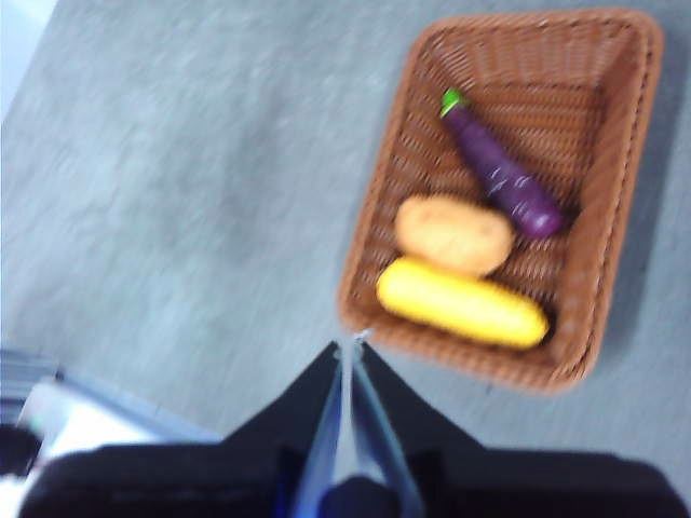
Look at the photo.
Against the basket at <559, 83>, is the rounded brown potato down or up in the picture?
Down.
To head to the purple eggplant, should the basket at <559, 83> move down or up in the image?
Down.
Is the rounded brown potato less wide than 23mm? (yes/no)
No.
